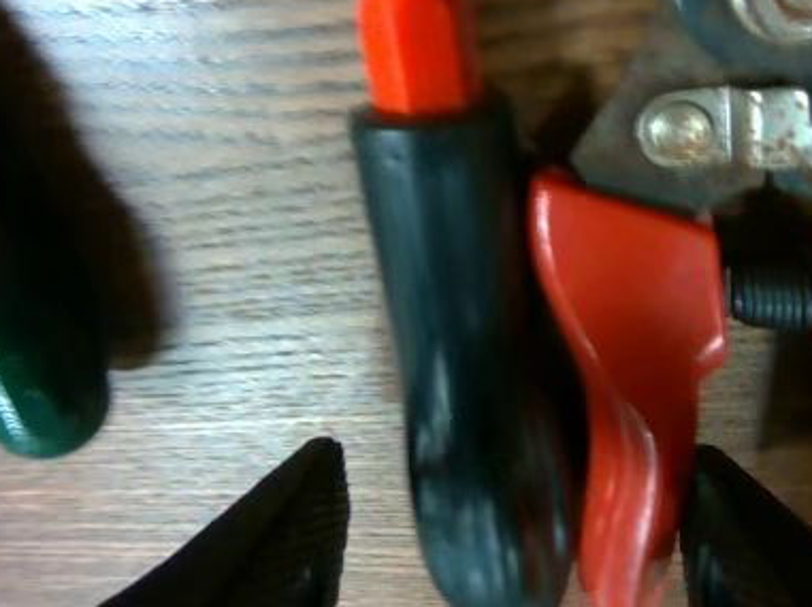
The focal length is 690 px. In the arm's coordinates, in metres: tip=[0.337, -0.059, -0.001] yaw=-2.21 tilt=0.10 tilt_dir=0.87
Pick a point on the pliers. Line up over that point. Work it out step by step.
Pliers: at (800, 92)
Where the gripper would land: (510, 474)
Gap right in the picture ≈ 0.028 m
Gap up in the picture ≈ 0.054 m
Picture right, in the arm's axes = (cos(yaw), sin(yaw)) = (cos(-2.21), sin(-2.21)) = (-0.597, -0.803)
Picture up, in the arm's axes = (-sin(yaw), cos(yaw)) = (0.803, -0.597)
Move = gap right * picture right + gap up * picture up = 0.028 * (-0.597, -0.803) + 0.054 * (0.803, -0.597) = (0.027, -0.055) m
Target = tip + move = (0.337, -0.059) + (0.027, -0.055) = (0.364, -0.114) m
Distance to move = sqrt(0.027^2 + (-0.055)^2) = 0.061 m
Lined up already (within 0.02 m)? 0.061 >= 0.02, so no
